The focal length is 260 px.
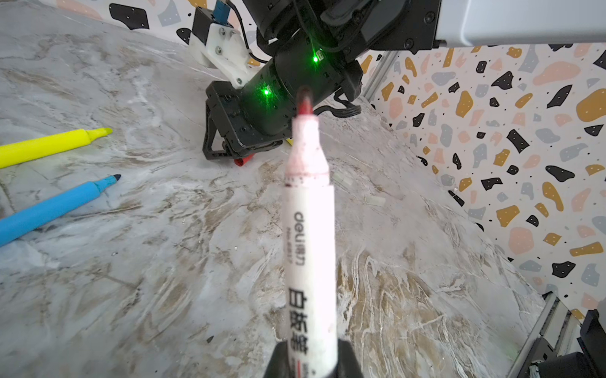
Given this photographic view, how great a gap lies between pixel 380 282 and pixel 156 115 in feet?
1.208

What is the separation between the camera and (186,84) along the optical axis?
44.9 cm

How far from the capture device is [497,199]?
624 mm

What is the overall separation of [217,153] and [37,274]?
187 mm

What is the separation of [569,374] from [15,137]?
0.662 m

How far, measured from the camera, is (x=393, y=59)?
0.837m

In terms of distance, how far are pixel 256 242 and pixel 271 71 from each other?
0.166 m

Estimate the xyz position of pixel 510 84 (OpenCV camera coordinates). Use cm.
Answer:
(49.3, -22.9, 60.4)

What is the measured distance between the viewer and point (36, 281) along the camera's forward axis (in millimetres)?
192

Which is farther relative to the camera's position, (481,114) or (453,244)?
(481,114)

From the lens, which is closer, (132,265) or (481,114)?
(132,265)

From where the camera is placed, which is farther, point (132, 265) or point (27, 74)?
point (27, 74)

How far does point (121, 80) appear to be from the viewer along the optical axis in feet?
1.262

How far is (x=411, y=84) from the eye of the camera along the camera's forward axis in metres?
0.800

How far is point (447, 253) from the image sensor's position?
45.2 cm

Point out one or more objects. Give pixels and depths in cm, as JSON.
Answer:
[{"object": "white-barrelled pen", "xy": [308, 226], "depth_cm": 6.1}]

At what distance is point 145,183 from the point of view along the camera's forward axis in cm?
28.6

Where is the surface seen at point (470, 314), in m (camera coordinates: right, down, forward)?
(0.261, 0.182, 0.368)
